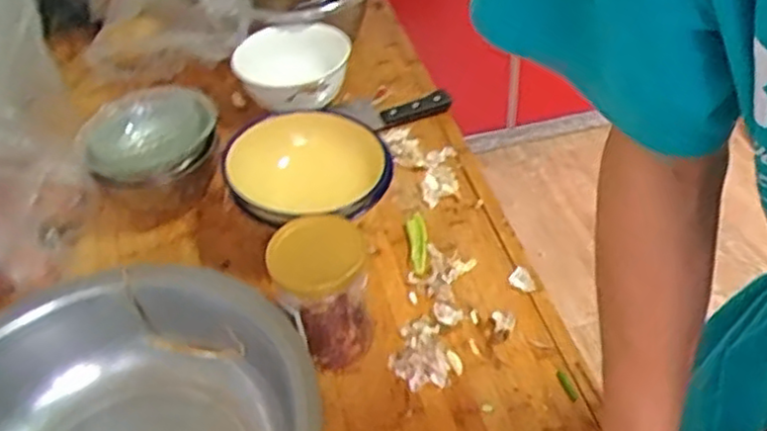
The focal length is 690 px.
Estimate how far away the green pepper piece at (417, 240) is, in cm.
76.1
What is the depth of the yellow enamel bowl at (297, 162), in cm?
77.3
